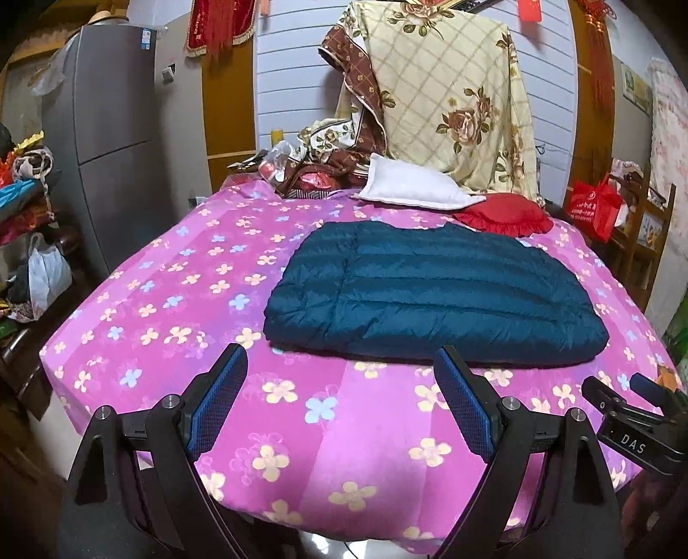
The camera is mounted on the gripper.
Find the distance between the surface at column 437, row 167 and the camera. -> Around 40.8 inches.
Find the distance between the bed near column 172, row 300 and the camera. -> Around 16.9 inches.
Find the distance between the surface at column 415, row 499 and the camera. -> Around 7.2 inches.
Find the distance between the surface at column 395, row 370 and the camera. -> Around 12.6 inches.
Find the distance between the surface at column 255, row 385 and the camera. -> Around 11.7 inches.
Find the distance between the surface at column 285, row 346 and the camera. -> Around 13.9 inches.
